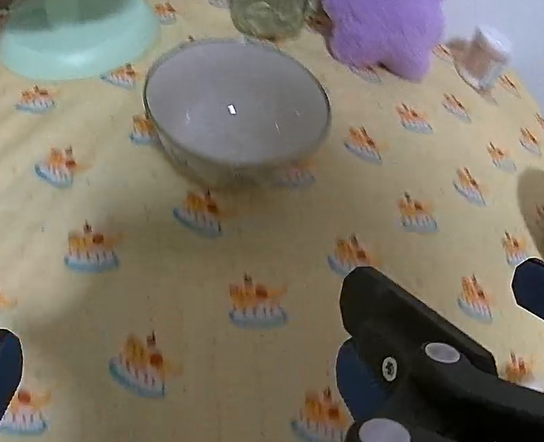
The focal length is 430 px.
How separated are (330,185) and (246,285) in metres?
0.113

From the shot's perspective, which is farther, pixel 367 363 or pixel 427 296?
pixel 427 296

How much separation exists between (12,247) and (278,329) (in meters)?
0.189

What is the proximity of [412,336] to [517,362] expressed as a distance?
288 millimetres

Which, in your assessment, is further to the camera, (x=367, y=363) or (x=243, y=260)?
(x=243, y=260)

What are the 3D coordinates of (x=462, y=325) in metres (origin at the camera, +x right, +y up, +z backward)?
(0.152, -0.079, -0.303)

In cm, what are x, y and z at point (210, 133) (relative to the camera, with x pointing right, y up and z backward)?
(-4.4, 6.5, -30.7)

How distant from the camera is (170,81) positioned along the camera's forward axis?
0.925 ft

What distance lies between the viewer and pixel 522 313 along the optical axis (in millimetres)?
324

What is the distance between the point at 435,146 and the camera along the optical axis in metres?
0.400

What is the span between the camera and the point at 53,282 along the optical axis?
0.246 metres

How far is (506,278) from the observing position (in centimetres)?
33.8

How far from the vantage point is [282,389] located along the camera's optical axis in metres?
0.248

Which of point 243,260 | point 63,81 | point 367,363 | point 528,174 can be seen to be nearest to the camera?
point 367,363

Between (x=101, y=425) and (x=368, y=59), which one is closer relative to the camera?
(x=101, y=425)

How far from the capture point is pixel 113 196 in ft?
0.952

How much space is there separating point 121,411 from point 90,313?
0.214 feet

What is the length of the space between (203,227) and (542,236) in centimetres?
34.7

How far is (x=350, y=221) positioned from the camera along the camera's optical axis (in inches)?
12.89

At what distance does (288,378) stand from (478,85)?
439 millimetres

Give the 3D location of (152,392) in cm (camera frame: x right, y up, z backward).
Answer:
(-6.6, -10.2, -22.8)

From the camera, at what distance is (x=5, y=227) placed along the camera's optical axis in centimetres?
25.5

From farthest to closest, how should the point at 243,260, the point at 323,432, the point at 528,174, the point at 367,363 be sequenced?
the point at 528,174 → the point at 243,260 → the point at 323,432 → the point at 367,363
